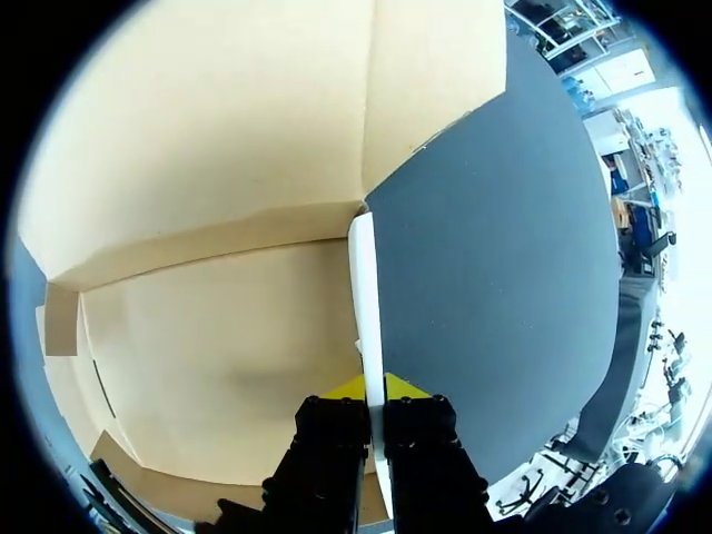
In terms of distance to the camera, between the point at (518, 391) and the point at (385, 330) the larger belongs to the point at (518, 391).
Measured point to point, the point at (451, 239) and the point at (385, 330) are 6.0cm apart.
The point at (432, 297) appears at a camera distance of 11.9cm.
